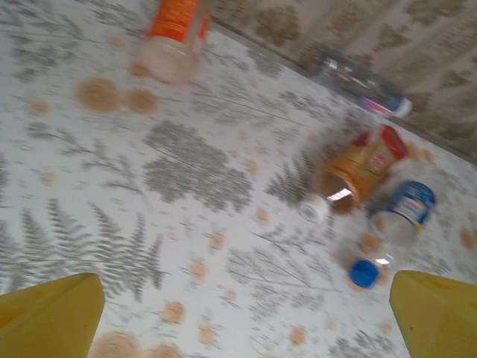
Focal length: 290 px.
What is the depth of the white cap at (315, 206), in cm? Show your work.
Physical span ~ 3.2 cm
Endpoints: (304, 218), (324, 198)
Apparent span = sqrt((324 - 304)**2 + (218 - 198)**2) = 28 px
Depth = focal length * physical span / apparent span = 290 * 3.2 / 28 = 33.1 cm
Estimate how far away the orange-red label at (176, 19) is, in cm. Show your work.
Physical span ~ 3.5 cm
Endpoints: (158, 13), (191, 24)
Apparent span = sqrt((191 - 158)**2 + (24 - 13)**2) = 35 px
Depth = focal length * physical span / apparent span = 290 * 3.5 / 35 = 29.0 cm
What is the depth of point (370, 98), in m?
0.446
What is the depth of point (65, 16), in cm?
29.6
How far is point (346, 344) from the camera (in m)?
0.334
